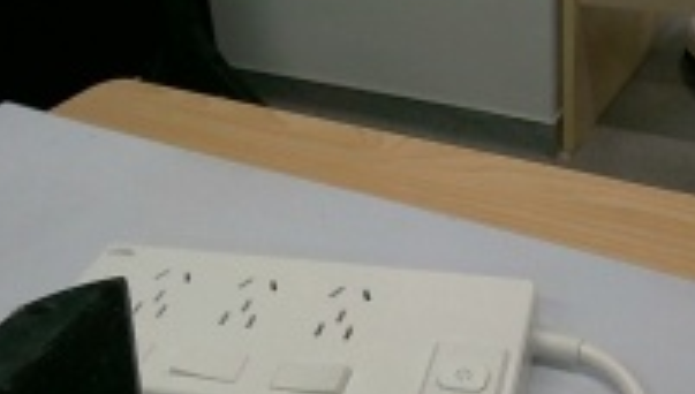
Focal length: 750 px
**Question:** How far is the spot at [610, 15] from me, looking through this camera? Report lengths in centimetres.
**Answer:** roughly 158.8 centimetres

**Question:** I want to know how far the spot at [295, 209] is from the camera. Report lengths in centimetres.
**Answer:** roughly 43.2 centimetres

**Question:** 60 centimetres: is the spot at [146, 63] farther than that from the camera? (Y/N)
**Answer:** Y

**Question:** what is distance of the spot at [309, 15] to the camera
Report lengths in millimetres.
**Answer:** roughly 1756 millimetres

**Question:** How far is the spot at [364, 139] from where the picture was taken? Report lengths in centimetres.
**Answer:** roughly 52.9 centimetres

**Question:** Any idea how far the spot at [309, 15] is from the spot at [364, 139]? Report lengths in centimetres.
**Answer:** roughly 128.5 centimetres

